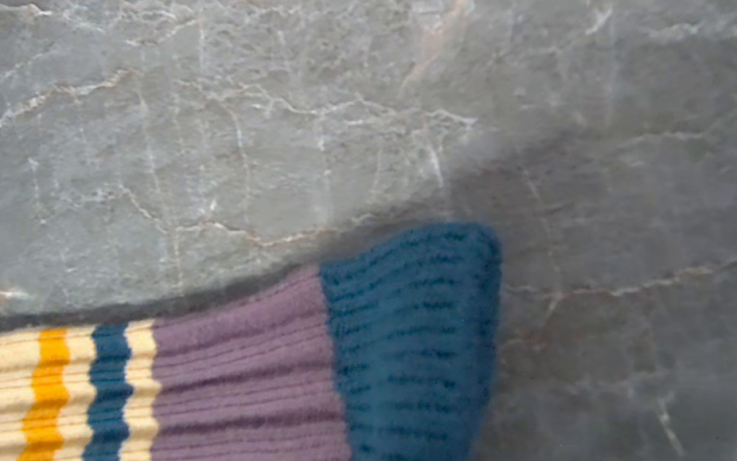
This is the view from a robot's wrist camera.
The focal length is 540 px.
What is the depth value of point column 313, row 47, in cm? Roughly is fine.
Around 13 centimetres.
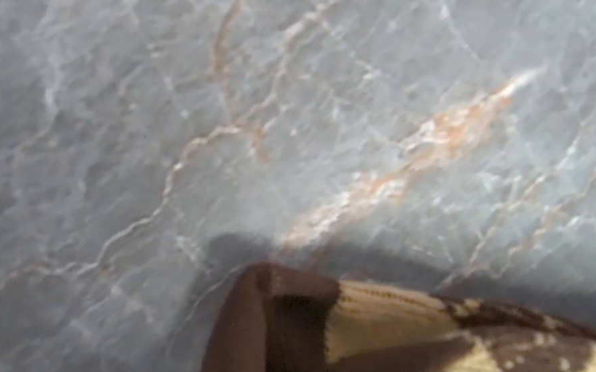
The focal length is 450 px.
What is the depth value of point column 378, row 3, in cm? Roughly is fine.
Around 10 centimetres.
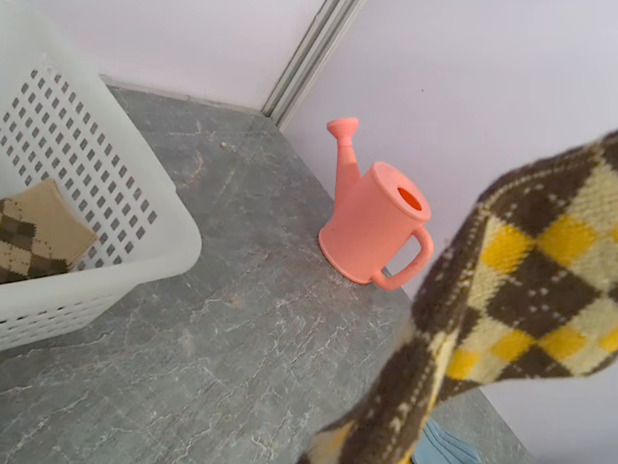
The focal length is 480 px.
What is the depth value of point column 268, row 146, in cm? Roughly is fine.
Around 74 centimetres.
